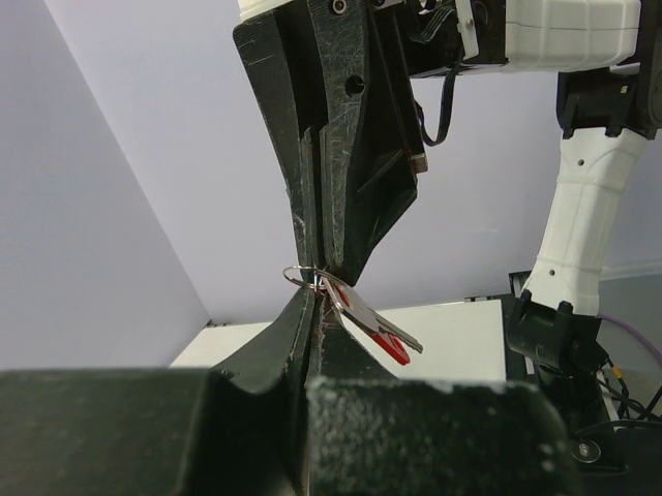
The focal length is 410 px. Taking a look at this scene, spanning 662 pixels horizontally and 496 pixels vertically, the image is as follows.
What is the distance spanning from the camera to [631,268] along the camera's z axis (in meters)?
0.681

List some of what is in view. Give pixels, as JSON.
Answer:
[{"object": "thin silver wire keyring", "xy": [301, 276]}, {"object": "key", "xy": [357, 307]}]

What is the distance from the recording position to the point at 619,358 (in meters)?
0.536

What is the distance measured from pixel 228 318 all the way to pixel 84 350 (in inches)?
14.33

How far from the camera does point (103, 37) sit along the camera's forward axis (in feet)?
2.564

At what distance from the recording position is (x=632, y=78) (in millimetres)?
382

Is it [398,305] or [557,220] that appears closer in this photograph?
[557,220]

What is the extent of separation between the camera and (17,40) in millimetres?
723

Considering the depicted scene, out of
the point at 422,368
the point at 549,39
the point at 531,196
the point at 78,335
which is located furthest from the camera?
the point at 78,335

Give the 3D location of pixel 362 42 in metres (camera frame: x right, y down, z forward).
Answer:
(0.013, -0.082, 0.158)

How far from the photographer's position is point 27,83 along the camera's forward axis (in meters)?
0.727

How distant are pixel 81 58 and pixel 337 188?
0.909 meters

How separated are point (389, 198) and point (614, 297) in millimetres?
619

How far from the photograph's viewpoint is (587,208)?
414mm

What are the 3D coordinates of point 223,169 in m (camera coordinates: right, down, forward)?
(-0.219, -0.173, 0.848)

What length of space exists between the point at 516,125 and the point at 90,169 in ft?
2.634

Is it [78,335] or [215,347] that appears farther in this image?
[215,347]

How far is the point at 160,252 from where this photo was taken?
951 mm
